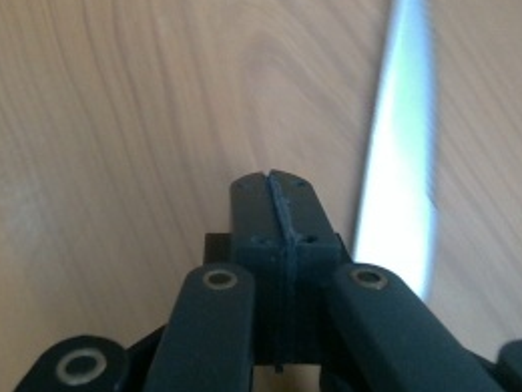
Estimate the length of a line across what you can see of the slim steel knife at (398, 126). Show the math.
True size ≈ 1.8 cm
Opposite edges: (371, 123), (435, 130)
Apparent size = √((435 − 371)² + (130 − 123)²) = 64 px
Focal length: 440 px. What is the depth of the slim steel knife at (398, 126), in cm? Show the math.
Distance from the camera = focal length × true size / apparent size = 440 × 1.8 / 64 = 12.4 cm
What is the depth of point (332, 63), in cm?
13.4
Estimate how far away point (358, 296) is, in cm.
6.6
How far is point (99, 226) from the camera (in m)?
0.140
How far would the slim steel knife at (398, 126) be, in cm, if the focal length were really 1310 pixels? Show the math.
Distance from the camera = focal length × true size / apparent size = 1310 × 1.8 / 64 = 36.8 cm
